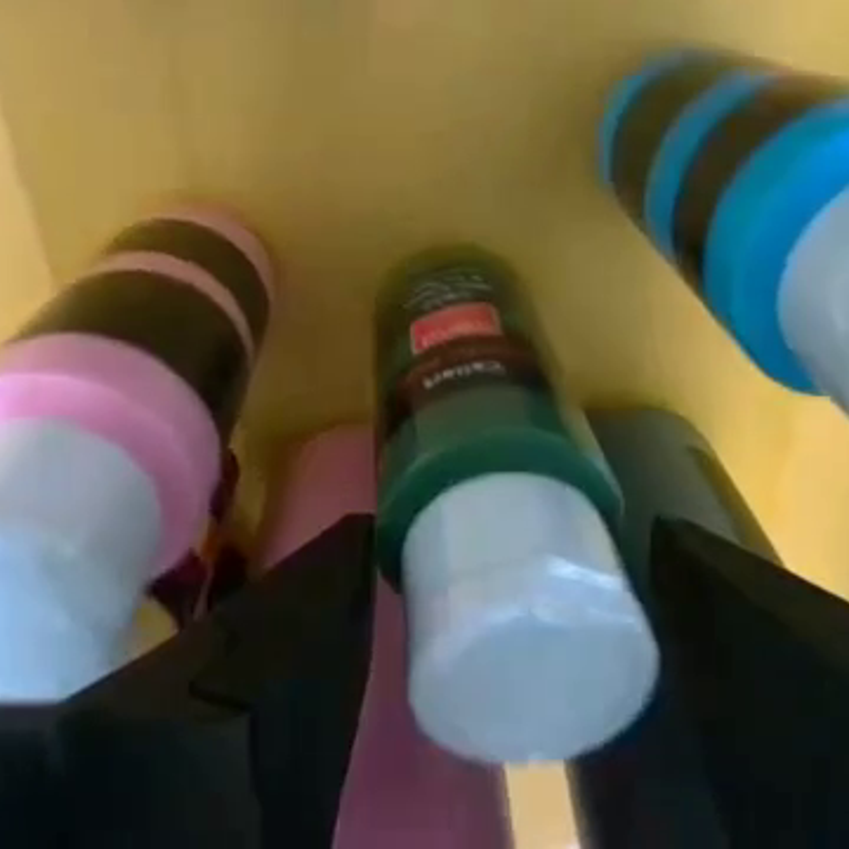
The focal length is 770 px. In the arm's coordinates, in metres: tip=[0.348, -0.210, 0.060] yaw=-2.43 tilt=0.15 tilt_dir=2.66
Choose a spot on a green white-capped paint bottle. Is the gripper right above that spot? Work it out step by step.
Green white-capped paint bottle: pixel (489, 505)
Going straight down, the gripper lands at: (523, 549)
Error right in the image ≈ -0.007 m
Error up in the image ≈ 0.019 m
Image right, in the arm's axes = (cos(yaw), sin(yaw)) = (cos(-2.43), sin(-2.43)) = (-0.757, -0.653)
Image up, in the arm's axes = (-sin(yaw), cos(yaw)) = (0.653, -0.757)
Move = error right × image right + error up × image up = -0.007 × (-0.757, -0.653) + 0.019 × (0.653, -0.757) = (0.018, -0.010) m
Goal = tip + move = (0.348, -0.210) + (0.018, -0.010) = (0.366, -0.220) m
Length of the move = √(0.018² + (-0.010)²) = 0.021 m
Lined up (within 0.02 m)? 0.021 ≥ 0.02, so no
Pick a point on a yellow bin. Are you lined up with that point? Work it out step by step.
Yellow bin: pixel (409, 119)
Going straight down, the gripper lands at: (523, 549)
Error right in the image ≈ -0.015 m
Error up in the image ≈ 0.049 m
Image right, in the arm's axes = (cos(yaw), sin(yaw)) = (cos(-2.43), sin(-2.43)) = (-0.757, -0.653)
Image up, in the arm's axes = (-sin(yaw), cos(yaw)) = (0.653, -0.757)
Move = error right × image right + error up × image up = -0.015 × (-0.757, -0.653) + 0.049 × (0.653, -0.757) = (0.043, -0.027) m
Goal = tip + move = (0.348, -0.210) + (0.043, -0.027) = (0.391, -0.237) m
Length of the move = √(0.043² + (-0.027)²) = 0.051 m
Lined up (within 0.02 m)? 0.051 ≥ 0.02, so no
